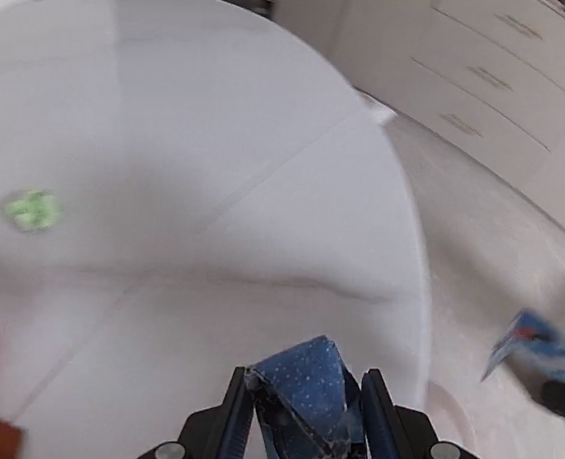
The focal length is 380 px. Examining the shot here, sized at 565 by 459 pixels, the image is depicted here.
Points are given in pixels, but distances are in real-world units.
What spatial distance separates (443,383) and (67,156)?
1.136 meters

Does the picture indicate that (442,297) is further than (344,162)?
Yes

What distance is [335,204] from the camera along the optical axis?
0.354 m

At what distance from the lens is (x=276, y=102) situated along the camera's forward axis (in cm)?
44.2

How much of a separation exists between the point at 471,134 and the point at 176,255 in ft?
5.952

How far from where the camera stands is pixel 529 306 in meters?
1.308

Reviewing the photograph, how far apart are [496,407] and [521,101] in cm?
132.1

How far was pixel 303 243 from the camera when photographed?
31.8cm

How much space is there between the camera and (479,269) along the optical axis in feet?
4.476

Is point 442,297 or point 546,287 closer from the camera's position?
point 442,297

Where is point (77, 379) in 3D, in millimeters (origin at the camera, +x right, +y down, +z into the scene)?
(-140, 94, 217)

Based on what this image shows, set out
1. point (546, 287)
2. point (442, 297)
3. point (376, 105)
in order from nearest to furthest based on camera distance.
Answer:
point (442, 297) → point (546, 287) → point (376, 105)

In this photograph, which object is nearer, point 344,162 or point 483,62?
point 344,162

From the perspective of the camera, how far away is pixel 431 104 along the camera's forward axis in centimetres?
175.1

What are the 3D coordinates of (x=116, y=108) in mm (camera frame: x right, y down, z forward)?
(-187, -143, 393)

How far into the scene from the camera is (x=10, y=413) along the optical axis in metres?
0.189

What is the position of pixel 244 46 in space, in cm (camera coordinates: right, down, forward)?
(-5.9, -27.6, 52.8)

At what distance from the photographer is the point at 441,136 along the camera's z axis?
6.017 ft

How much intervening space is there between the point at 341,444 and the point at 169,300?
0.201 metres

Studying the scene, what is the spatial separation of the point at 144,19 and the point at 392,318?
23.92 inches

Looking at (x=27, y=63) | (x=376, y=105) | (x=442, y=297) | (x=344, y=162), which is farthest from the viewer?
(x=376, y=105)

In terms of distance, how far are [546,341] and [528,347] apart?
18mm

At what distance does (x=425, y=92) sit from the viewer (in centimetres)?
173.0
